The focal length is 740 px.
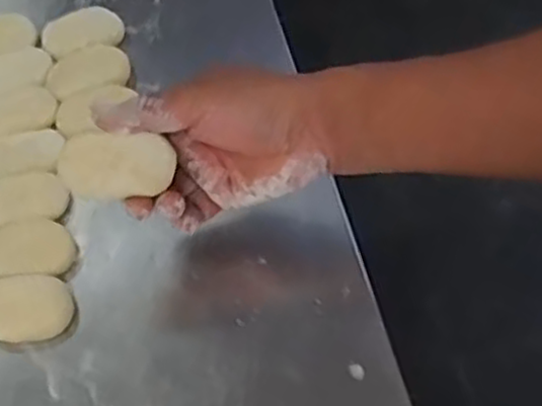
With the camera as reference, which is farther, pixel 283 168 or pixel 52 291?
pixel 52 291

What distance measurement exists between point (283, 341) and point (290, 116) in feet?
0.512

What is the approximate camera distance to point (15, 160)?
557 millimetres

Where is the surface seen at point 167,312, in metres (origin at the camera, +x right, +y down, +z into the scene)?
(-0.071, 0.075, 0.508)

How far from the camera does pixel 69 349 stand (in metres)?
0.495

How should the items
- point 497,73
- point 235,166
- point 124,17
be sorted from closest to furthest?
point 497,73, point 235,166, point 124,17

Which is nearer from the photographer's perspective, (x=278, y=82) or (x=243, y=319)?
(x=278, y=82)

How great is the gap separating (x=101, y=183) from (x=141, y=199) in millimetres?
26

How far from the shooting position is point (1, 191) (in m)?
0.540

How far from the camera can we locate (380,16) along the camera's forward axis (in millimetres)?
2230

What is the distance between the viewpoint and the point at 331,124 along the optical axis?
440 mm

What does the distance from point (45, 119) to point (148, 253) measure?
0.145 meters

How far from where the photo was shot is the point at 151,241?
529mm

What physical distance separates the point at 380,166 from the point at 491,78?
0.080 meters

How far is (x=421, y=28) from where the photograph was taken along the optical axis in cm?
226.7

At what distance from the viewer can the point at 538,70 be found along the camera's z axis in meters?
0.420

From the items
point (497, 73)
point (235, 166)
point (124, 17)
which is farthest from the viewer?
point (124, 17)

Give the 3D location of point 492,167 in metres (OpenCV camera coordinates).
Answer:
(0.131, -0.021, 0.451)

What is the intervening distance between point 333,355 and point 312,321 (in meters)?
0.028

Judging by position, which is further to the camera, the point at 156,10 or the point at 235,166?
the point at 156,10

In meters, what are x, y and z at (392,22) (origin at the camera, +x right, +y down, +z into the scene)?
(0.357, -0.531, 2.236)

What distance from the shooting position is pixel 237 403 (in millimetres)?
478

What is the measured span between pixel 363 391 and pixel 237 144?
181 mm
